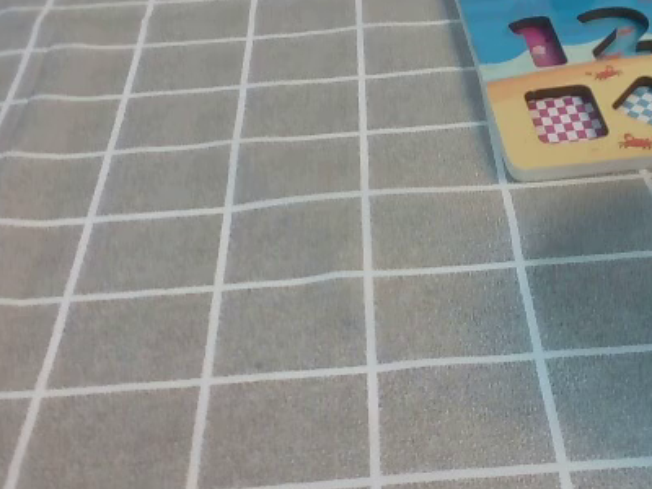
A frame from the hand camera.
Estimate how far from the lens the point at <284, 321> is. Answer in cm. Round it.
The camera is 30 centimetres from the point at <284, 321>.
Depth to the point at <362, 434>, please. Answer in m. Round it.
Estimated at 0.26 metres.
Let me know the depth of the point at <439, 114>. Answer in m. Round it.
About 0.37 metres from the camera.
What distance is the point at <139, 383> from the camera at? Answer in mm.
286 millimetres from the camera.
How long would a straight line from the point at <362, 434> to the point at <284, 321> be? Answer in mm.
About 50 millimetres, straight-line.
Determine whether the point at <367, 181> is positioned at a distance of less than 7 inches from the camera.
No
